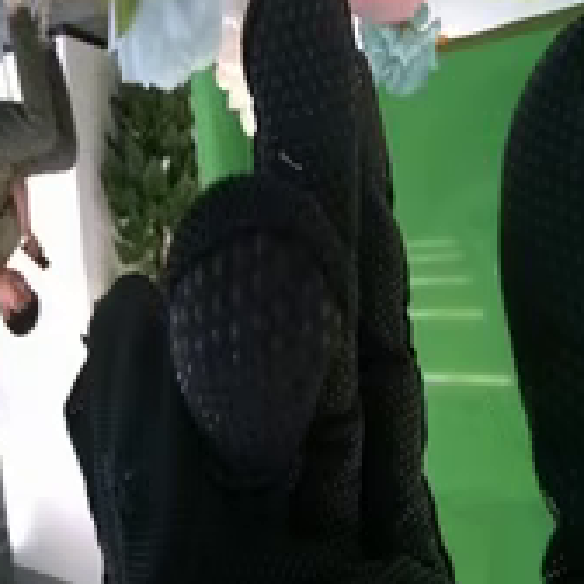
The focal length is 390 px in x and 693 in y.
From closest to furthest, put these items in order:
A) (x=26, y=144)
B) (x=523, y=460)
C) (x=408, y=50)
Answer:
(x=408, y=50) → (x=523, y=460) → (x=26, y=144)

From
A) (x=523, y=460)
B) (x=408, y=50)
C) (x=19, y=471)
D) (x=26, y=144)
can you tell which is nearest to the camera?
(x=408, y=50)

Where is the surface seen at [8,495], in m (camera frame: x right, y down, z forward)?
(-2.249, 0.906, 2.900)

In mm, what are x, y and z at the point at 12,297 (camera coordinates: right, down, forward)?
(-1605, 15, 2130)

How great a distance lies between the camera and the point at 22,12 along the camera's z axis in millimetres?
2007

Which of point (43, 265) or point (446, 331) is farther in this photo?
point (43, 265)

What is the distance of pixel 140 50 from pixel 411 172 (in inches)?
44.83

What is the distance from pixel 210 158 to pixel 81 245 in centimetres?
172.8

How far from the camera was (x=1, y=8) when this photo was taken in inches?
83.00

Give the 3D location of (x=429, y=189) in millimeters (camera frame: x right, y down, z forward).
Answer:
(393, -165, 1169)

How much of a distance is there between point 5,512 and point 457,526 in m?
3.514

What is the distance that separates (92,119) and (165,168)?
536 millimetres

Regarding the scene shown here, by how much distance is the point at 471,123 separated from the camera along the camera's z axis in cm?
110.9

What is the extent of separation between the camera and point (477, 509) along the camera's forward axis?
119.3 centimetres

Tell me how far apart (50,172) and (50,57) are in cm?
36.2

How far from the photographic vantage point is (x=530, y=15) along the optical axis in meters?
0.304

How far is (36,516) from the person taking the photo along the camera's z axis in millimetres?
2858

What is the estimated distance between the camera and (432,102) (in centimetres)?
114.2

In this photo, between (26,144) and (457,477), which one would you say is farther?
(26,144)

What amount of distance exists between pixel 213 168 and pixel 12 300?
1575 millimetres

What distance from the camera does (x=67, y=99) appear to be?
7.267ft

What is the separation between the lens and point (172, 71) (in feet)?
0.428

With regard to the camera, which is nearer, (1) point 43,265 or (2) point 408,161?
(2) point 408,161
